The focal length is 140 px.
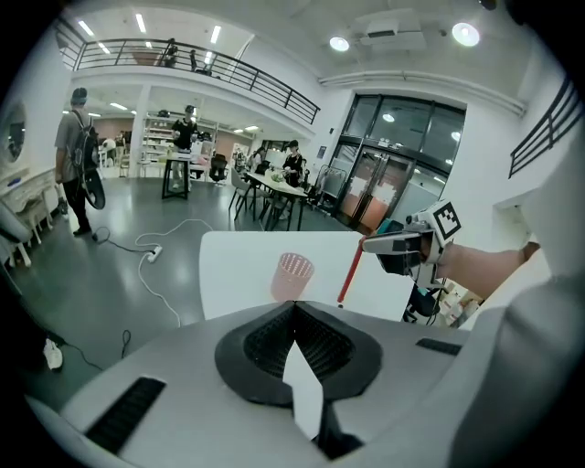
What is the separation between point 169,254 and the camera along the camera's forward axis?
1.115 m

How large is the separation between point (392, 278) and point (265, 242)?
682mm

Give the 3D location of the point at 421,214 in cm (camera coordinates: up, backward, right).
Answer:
(3.8, -21.5, 25.2)

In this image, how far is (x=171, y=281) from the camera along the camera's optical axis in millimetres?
912

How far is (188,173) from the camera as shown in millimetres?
2194

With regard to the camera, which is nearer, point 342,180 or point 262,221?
point 262,221

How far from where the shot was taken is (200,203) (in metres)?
2.303

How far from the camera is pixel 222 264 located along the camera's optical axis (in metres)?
0.364

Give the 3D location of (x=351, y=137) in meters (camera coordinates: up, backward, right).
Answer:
(3.133, -3.785, 1.865)

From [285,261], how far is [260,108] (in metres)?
4.780

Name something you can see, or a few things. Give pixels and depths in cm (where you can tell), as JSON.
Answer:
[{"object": "marker", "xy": [350, 272]}, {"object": "holder", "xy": [292, 277], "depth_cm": 29.5}]

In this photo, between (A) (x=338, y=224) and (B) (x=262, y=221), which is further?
(A) (x=338, y=224)

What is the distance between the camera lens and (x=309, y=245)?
0.651 meters

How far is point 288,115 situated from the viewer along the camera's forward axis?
11.954ft

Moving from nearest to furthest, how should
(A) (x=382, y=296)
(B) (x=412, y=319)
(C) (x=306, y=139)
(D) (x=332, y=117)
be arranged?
(A) (x=382, y=296) < (B) (x=412, y=319) < (D) (x=332, y=117) < (C) (x=306, y=139)

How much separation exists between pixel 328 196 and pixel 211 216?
3635 mm

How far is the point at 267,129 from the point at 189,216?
4.742 meters

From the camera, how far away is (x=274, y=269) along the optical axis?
0.430 metres
